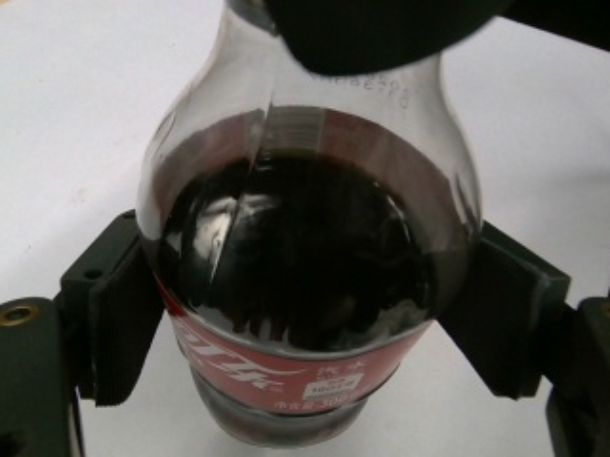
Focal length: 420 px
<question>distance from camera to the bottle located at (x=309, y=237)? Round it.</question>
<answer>~7 cm</answer>
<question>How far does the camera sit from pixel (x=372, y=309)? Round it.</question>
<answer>~7 cm</answer>
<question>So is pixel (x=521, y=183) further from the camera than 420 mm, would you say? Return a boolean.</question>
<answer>False</answer>
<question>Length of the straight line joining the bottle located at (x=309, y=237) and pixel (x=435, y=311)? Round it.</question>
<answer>~3 cm</answer>
